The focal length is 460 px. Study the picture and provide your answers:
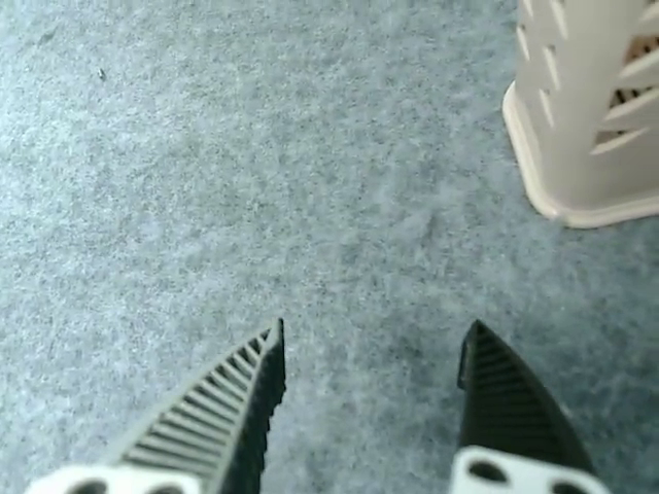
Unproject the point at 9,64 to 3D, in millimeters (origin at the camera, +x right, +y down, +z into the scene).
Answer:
(-223, -129, 325)

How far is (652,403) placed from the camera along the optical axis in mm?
135

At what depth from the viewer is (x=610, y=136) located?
0.426ft

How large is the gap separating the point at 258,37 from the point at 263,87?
3.5 centimetres

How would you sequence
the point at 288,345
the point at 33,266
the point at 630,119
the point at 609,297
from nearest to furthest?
the point at 630,119, the point at 609,297, the point at 288,345, the point at 33,266

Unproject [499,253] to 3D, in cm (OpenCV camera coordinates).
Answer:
(6.1, 0.2, 16.4)

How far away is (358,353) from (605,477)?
0.267ft

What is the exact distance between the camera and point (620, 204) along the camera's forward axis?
15.6 cm

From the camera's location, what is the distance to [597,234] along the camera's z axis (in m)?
0.156

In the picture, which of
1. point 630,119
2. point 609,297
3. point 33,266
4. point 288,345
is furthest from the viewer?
point 33,266

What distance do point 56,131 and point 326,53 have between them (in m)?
0.169

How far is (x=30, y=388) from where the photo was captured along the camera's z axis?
0.212 meters

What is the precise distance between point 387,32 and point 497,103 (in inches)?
2.63

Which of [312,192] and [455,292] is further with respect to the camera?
[312,192]

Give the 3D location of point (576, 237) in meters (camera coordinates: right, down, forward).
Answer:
(0.084, -0.004, 0.158)

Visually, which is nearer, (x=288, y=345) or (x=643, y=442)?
(x=643, y=442)

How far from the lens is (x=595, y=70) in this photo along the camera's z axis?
0.106 m

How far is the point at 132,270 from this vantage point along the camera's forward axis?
21.7 cm

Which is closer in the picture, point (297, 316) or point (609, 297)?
point (609, 297)

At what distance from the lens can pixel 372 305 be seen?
0.568 ft

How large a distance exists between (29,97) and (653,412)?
0.362 metres

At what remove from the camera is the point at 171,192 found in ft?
0.744

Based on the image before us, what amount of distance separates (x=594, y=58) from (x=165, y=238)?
0.181 meters
